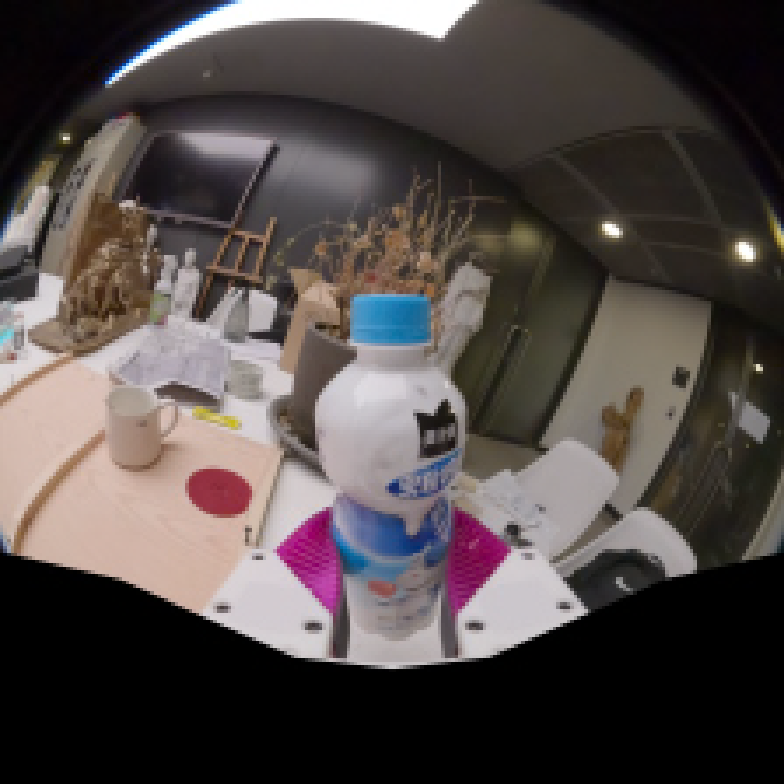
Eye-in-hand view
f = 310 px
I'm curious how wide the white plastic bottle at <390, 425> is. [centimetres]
It measures about 4 cm.

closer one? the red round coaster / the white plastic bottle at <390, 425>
The white plastic bottle is closest.

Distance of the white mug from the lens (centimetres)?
Close to 26 cm.

